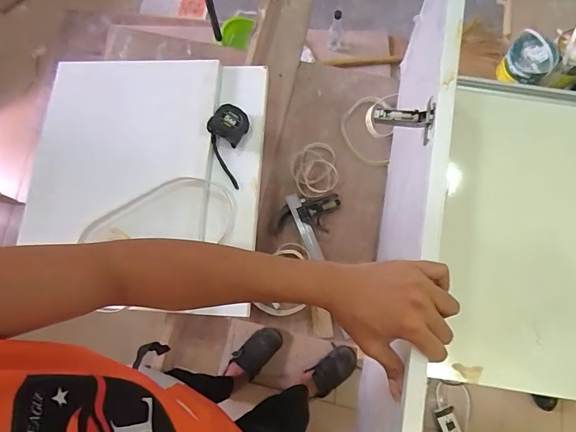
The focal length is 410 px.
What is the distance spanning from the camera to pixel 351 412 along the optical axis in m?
1.437

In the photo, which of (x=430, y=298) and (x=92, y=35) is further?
(x=92, y=35)

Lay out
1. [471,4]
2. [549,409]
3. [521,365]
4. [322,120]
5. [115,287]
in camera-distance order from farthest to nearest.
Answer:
[471,4], [549,409], [322,120], [521,365], [115,287]

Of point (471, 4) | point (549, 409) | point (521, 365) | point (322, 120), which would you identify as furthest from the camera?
point (471, 4)

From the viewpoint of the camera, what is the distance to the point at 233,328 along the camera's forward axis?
5.096 feet

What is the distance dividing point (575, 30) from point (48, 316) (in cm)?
187.4

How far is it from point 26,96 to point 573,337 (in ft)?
7.211

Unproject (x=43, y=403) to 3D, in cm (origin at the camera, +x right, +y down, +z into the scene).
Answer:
(-17.9, 13.8, 29.7)

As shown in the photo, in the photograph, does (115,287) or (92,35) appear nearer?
(115,287)

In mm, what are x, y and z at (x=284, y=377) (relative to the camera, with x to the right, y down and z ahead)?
(-13, 588, 1475)

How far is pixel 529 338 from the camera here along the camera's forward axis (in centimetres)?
77.1

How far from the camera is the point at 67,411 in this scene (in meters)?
0.314

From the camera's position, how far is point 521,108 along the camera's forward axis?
0.869 m

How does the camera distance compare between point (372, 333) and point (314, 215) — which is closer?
point (372, 333)

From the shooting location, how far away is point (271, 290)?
44.9 centimetres

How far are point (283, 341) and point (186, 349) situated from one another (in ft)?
2.605

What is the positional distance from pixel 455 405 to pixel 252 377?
2.417ft

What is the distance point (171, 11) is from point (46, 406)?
2035mm

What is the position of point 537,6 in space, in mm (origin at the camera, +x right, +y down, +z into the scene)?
(1134, -950, 1840)

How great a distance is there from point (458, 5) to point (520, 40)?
128.6cm

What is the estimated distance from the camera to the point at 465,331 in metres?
0.808

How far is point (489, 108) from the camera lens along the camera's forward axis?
0.885m

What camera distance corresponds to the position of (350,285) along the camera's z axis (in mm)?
440
